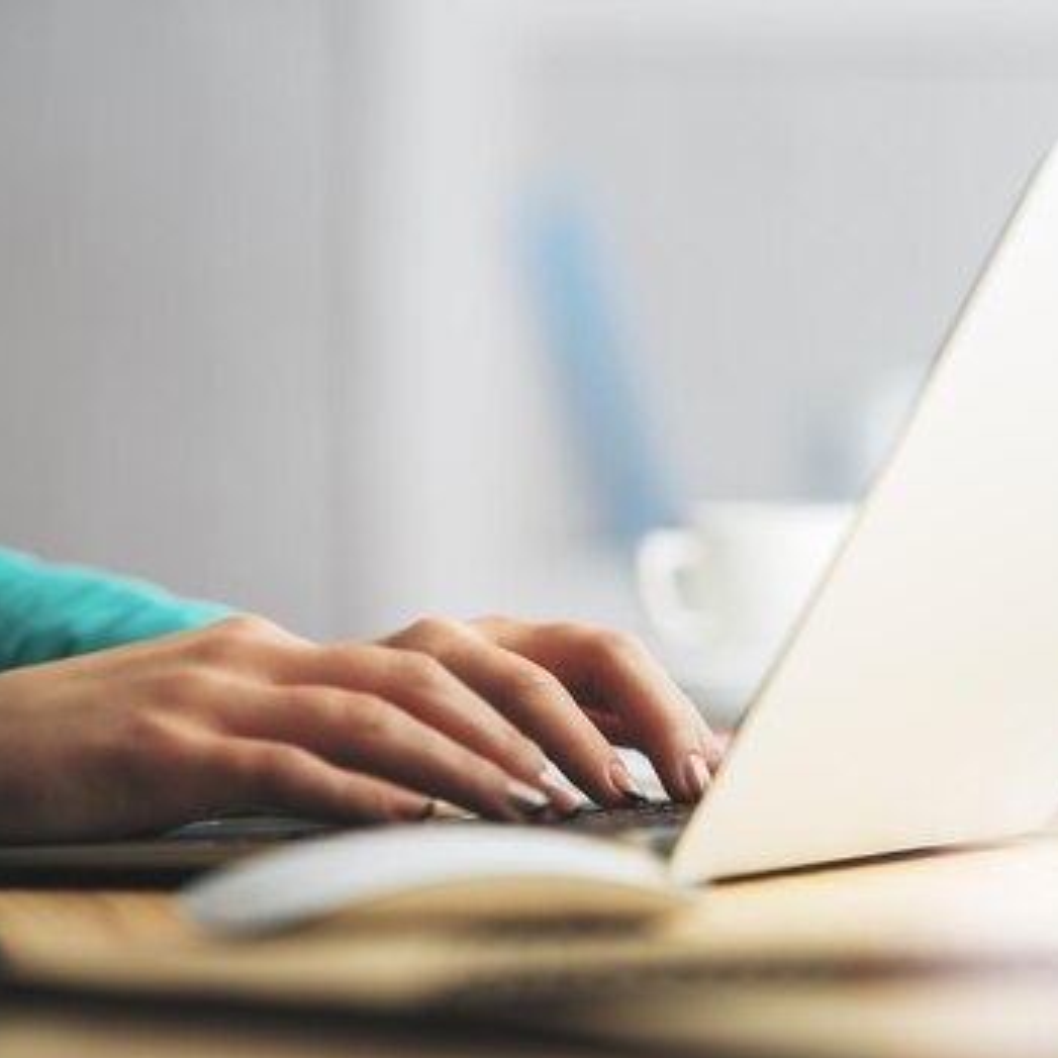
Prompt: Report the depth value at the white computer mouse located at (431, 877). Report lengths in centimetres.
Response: about 70.7 centimetres

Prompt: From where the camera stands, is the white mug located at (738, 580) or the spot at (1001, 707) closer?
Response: the spot at (1001, 707)

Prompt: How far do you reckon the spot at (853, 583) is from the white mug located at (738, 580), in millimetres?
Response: about 659 millimetres

